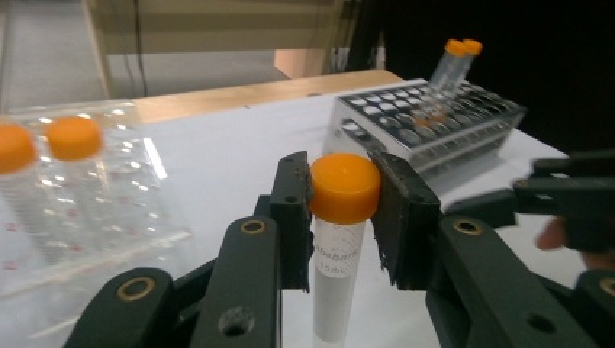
Prompt: What's the depth to the spot at x=131, y=200 in centimetres? No need to be exact. Write numbers in words.
Response: Eighteen centimetres.

Prompt: For the log: distance between the spot at x=403, y=23 and the spot at x=418, y=210 in centimetres? No need to be exact. Write numbers in words.
Response: One hundred forty-seven centimetres.

Prompt: What's the distance to the spot at x=403, y=23 from the camera position in centimetres? No need to be exact. Write numbers in words.
Response: One hundred thirty-four centimetres.

Prompt: I need the actual distance from the spot at x=232, y=282 to the spot at x=502, y=41, not the on-screen one. Use centimetres. No need to be exact. Write numbers in words.
Response: One hundred twenty-two centimetres.

Prompt: Between the spot at x=232, y=282 and the spot at x=418, y=210, which is at greater depth?
Response: The spot at x=418, y=210.

Prompt: Find the depth of the spot at x=502, y=41. Use centimetres. No need to be exact. Write numbers in words.
Response: One hundred centimetres.

